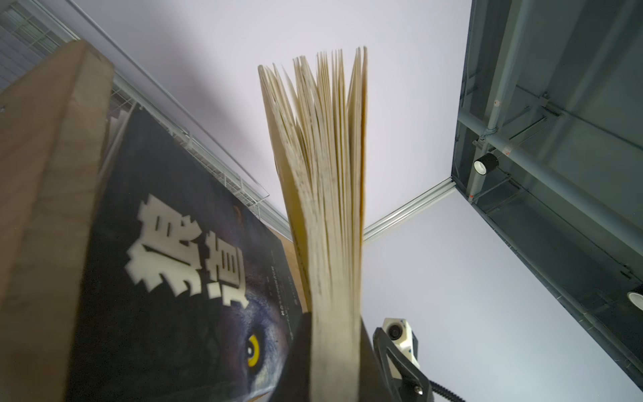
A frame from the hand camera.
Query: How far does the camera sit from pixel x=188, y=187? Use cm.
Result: 15 cm
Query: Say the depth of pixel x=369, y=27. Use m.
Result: 0.37 m
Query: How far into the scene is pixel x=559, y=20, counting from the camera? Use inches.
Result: 72 in
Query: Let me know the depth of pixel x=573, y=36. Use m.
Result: 1.83 m
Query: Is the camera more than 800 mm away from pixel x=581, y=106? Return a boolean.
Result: true
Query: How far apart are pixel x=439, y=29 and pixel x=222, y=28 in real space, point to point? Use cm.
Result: 38 cm
